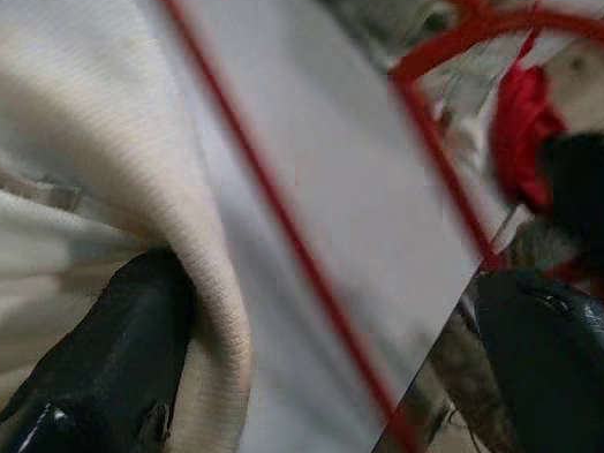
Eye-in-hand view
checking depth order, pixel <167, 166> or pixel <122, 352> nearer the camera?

pixel <122, 352>

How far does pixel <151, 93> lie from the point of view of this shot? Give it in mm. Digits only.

95

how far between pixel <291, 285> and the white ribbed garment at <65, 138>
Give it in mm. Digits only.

106

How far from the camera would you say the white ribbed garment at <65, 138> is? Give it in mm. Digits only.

85

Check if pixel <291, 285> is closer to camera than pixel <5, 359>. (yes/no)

No.

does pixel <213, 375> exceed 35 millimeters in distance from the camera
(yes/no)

Yes.

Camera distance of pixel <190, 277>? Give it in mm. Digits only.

83

